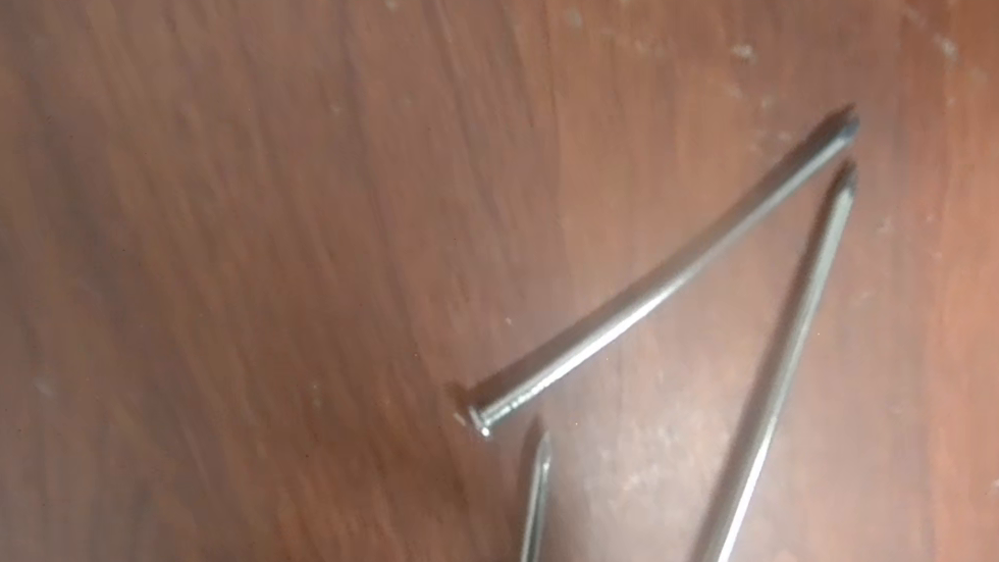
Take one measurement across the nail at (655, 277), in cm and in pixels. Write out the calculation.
Real span ≈ 7.4 cm
Endpoints: (468, 421), (858, 124)
Span in the image = sqrt((858 - 468)^2 + (421 - 124)^2) = 490 px
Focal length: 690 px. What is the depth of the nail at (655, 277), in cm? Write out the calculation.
Distance = focal length * real span / span in the image = 690 * 7.4 / 490 = 10.4 cm
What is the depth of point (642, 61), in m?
0.10
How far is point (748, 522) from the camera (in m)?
0.12
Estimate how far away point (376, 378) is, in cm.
10.2
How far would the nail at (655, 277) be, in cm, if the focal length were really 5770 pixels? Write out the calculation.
Distance = focal length * real span / span in the image = 5770 * 7.4 / 490 = 87.1 cm
